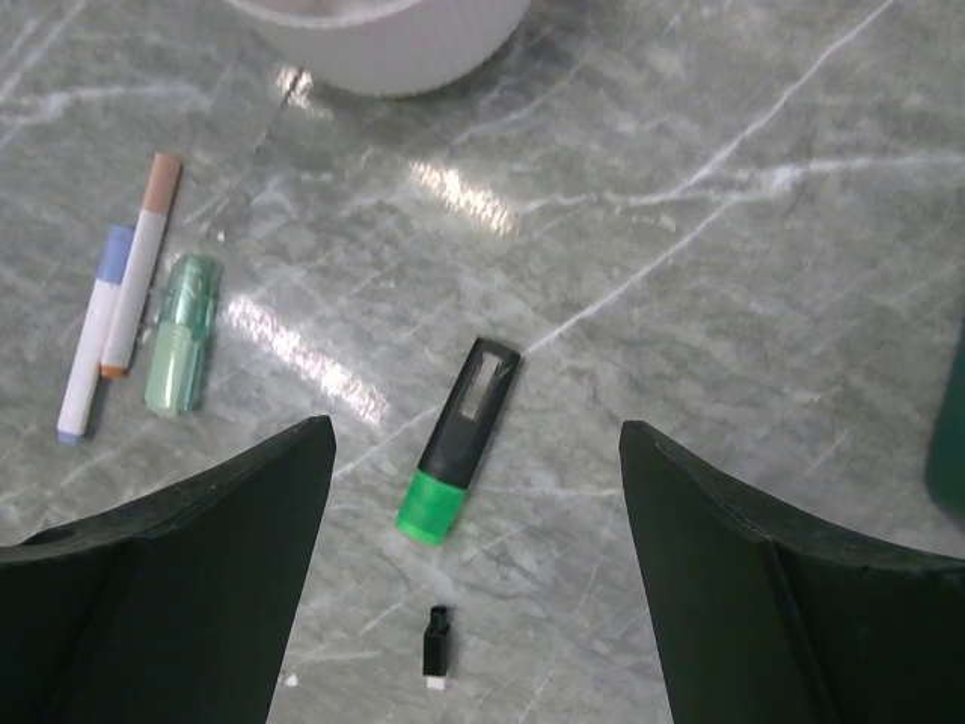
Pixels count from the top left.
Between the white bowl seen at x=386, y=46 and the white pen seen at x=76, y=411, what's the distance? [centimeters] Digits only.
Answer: 25.6
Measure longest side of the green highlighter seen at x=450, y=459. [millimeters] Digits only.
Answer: 105
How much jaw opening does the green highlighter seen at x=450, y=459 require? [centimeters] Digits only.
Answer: 2.7
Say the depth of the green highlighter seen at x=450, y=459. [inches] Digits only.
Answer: 11.4
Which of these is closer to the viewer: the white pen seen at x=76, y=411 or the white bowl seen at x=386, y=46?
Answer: white bowl
